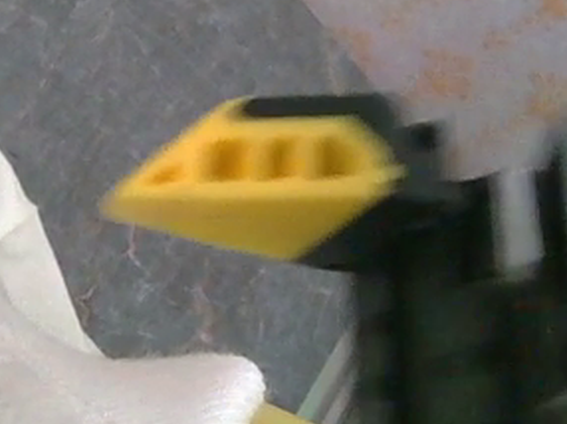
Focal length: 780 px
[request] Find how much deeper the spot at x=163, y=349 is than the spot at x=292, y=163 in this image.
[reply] approx. 259 mm
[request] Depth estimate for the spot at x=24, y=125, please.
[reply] approx. 435 mm
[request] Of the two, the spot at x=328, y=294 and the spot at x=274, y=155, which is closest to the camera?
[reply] the spot at x=274, y=155
